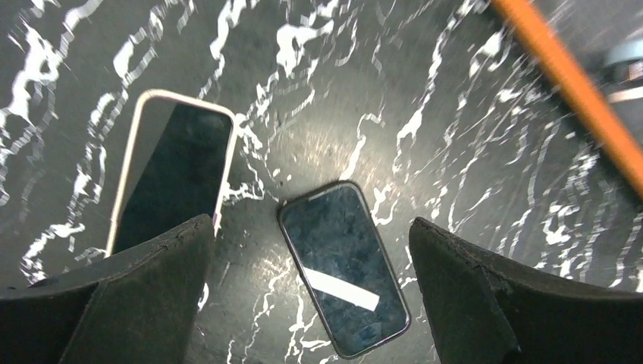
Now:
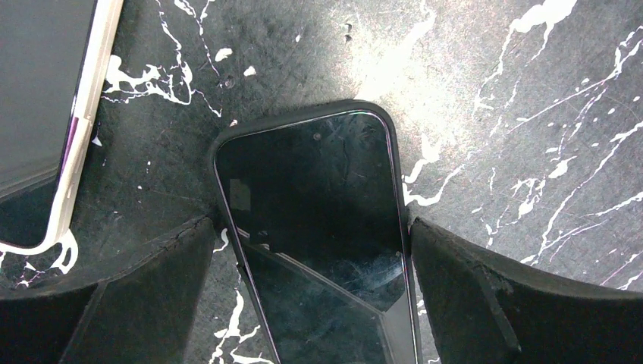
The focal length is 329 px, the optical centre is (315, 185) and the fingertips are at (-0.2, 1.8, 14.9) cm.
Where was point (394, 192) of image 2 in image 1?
[369, 219]
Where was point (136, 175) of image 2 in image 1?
[239, 239]
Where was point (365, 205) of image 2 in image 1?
[356, 228]
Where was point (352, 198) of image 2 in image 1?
[349, 226]
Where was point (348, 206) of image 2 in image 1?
[348, 230]
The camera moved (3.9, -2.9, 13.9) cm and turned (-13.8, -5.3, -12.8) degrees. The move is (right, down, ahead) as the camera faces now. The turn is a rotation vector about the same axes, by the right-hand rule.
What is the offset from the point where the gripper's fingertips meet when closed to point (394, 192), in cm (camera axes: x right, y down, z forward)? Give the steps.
Match in image 1: (369, 219)
Lens distortion: small
Without the rotation = (369, 219) rotated by (13.8, 5.3, 12.8) degrees = (401, 155)
Disparity in y = 155 − 192 = -37 px
Pixels from centre = 155 − 185 = -30 px
Depth = (focal length × move down − pixels from centre × move ahead) / disparity = (329 × (-2.9) − (-30) × 13.9) / (-37) = (-954.1 − (-417)) / (-37) = -537.1 / (-37) = 14.5 cm
Right of the camera = (x − centre x) × depth / focal length = (394 − 315) × 14.5 / 329 = 3.5 cm
Down from the camera = (y − centre y) × depth / focal length = (192 − 185) × 14.5 / 329 = 0.3 cm
From the fingertips = (right, down, depth) − fingertips = (3.5, 0.3, 14.5) − (-0.2, 1.8, 14.9) = (3.7, -1.5, -0.4) cm
If I closed now, would that point be between the fingertips? maybe
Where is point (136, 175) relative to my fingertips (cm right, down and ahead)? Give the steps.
Match in image 1: (239, 239)
Lens distortion: small
Without the rotation = (239, 239) rotated by (13.8, 5.3, 12.8) degrees = (270, 145)
Disparity in x = 270 − 136 = 134 px
Pixels from centre = 270 − 315 = -45 px
Depth = (focal length × move right − pixels from centre × move ahead) / disparity = (329 × 3.9 − (-45) × 13.9) / 134 = (1283.1 − (-625.5)) / 134 = 1908.6 / 134 = 14.2 cm
Right of the camera = (x − centre x) × depth / focal length = (136 − 315) × 14.2 / 329 = -7.7 cm
Down from the camera = (y − centre y) × depth / focal length = (175 − 185) × 14.2 / 329 = -0.4 cm
From the fingertips = (right, down, depth) − fingertips = (-7.7, -0.4, 14.2) − (-0.2, 1.8, 14.9) = (-7.5, -2.2, -0.7) cm
If I closed now, would that point be between the fingertips? no
